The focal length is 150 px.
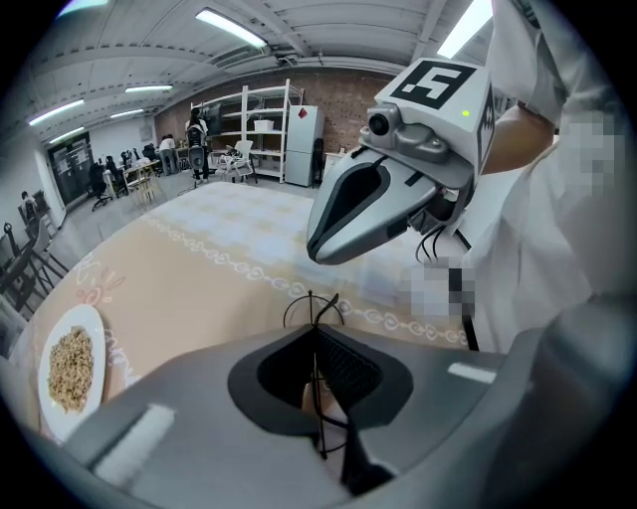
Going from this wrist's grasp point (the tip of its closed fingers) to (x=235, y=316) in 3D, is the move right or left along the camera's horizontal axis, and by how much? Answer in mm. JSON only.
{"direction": "left", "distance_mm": 78}

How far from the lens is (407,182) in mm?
88

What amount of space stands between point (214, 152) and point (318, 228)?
4.270 meters

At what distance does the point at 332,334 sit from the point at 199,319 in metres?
0.119

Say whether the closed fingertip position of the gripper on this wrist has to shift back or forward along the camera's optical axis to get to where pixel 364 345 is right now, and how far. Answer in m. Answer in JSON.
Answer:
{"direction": "back", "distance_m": 0.043}

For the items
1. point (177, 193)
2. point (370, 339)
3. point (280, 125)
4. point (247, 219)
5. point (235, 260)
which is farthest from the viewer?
point (280, 125)

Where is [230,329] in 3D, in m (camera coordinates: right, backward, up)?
(-0.071, -0.112, -0.069)

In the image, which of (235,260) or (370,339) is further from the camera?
(235,260)

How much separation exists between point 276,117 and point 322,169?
4.961 feet

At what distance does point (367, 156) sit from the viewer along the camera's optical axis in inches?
4.57

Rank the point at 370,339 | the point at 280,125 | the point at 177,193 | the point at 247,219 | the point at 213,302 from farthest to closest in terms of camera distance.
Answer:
the point at 280,125 → the point at 177,193 → the point at 247,219 → the point at 213,302 → the point at 370,339

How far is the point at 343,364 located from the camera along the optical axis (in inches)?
2.63

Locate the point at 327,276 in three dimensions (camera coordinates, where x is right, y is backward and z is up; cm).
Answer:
(1.9, -17.3, -3.1)

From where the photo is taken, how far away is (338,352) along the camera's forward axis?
7.3cm

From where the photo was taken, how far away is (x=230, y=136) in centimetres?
279.3

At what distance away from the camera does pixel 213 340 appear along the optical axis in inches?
3.97

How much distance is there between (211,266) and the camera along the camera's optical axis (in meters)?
0.159

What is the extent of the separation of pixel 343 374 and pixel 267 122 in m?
3.590

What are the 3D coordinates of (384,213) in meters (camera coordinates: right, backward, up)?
(0.050, -0.094, 0.025)

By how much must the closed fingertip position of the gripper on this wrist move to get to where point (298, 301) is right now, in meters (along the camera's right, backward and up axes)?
(-0.022, -0.034, 0.002)

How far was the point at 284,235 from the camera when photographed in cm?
22.4

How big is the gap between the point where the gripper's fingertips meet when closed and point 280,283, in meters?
0.065

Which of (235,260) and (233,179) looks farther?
(233,179)

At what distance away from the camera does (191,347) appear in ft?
0.299

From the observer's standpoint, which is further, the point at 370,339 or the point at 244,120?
the point at 244,120

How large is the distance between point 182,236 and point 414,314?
0.337m

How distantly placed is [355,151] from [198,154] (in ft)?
11.995
